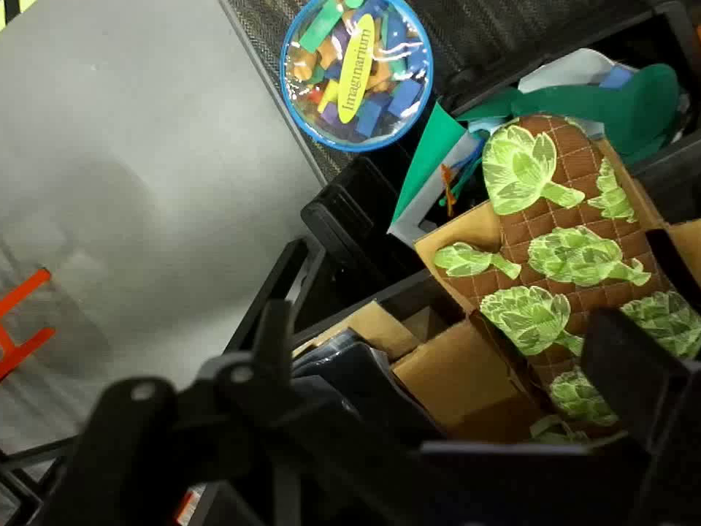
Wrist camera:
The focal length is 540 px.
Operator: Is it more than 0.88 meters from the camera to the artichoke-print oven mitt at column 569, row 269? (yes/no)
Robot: No
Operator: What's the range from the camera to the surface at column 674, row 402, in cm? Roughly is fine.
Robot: 12 centimeters
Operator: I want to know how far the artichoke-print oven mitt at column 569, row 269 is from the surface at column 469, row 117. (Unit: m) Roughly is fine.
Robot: 0.45 meters
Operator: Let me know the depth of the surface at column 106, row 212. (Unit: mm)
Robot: 1489 millimeters
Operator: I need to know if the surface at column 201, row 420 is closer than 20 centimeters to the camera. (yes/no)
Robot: Yes
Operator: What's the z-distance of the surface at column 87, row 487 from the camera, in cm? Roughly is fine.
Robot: 8 centimeters
